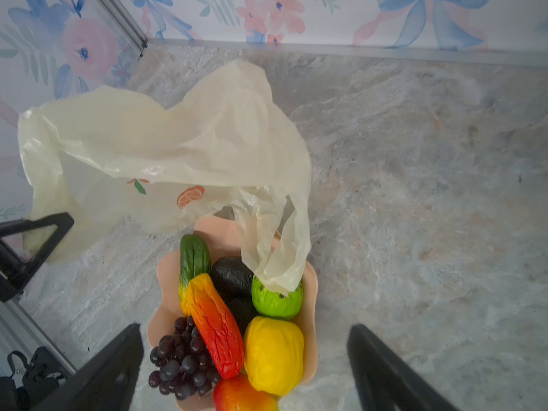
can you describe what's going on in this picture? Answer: a wavy-edged peach-coloured tray of fruit and veg, including dark grapes, a yellow pepper and something green, sits on a grey marbled surface. above it a cream plastic bag with a fruit print hangs open, with a black clamp-like part at its left edge. there's a floral pattern along the top and left, and two blurry dark gripper fingers at the bottom.
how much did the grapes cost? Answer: can't tell from the photo
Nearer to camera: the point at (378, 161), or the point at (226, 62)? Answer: point at (378, 161)
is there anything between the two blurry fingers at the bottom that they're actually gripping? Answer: no, they look open and empty
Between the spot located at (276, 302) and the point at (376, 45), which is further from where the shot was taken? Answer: point at (376, 45)
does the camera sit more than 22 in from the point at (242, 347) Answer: No.
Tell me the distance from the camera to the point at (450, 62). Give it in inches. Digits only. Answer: 15.6
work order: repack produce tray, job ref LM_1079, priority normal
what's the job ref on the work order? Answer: LM_1079
